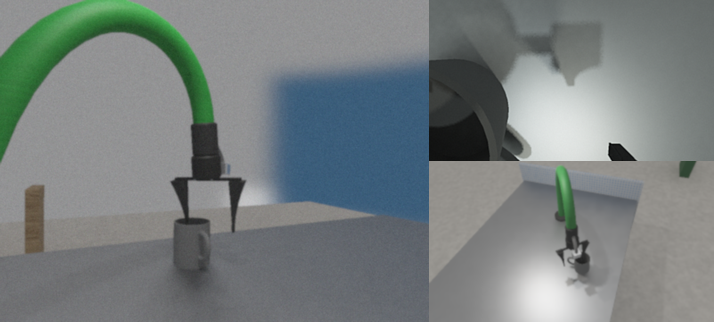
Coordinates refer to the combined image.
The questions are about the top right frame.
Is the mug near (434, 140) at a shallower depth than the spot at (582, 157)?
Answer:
yes
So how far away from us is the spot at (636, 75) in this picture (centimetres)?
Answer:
Roughly 18.8 centimetres.
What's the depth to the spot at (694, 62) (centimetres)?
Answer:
The depth is 19.5 centimetres.
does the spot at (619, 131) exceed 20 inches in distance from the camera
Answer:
no
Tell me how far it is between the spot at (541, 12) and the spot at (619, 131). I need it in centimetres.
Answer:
~10.5 centimetres
